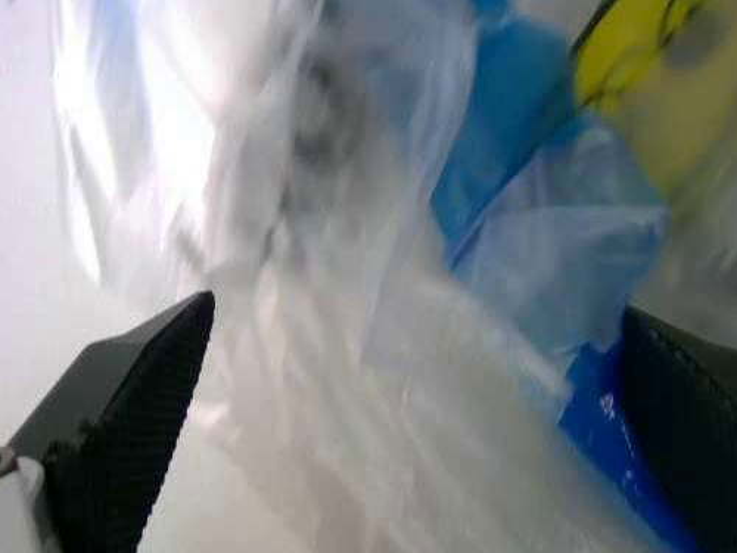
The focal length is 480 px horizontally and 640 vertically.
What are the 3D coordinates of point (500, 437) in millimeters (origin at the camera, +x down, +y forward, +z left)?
(42, 167, -46)

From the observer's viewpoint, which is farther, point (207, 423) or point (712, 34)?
point (207, 423)

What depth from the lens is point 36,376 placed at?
212mm

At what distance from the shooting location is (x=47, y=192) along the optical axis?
191 mm

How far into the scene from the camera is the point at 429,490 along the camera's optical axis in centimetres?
17.4

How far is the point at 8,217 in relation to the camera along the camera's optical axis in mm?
193

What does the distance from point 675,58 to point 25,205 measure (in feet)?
0.776

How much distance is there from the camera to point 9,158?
18.7 cm

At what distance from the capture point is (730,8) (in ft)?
0.472

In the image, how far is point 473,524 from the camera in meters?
0.174

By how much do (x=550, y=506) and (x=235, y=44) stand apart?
0.158 meters

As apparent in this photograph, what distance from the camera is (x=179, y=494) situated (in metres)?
0.233

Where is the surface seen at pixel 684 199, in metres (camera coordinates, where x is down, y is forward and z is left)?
(-0.018, 0.153, -0.099)

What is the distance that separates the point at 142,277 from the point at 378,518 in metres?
0.120

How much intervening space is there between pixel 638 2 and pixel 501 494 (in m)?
0.126

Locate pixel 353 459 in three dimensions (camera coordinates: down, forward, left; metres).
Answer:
(0.052, 0.180, 0.006)

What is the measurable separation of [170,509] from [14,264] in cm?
11.0

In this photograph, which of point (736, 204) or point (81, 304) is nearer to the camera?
point (736, 204)

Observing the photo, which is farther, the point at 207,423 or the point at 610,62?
the point at 207,423

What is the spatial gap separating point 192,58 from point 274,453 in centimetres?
14.3

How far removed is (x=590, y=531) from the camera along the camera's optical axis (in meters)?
0.171
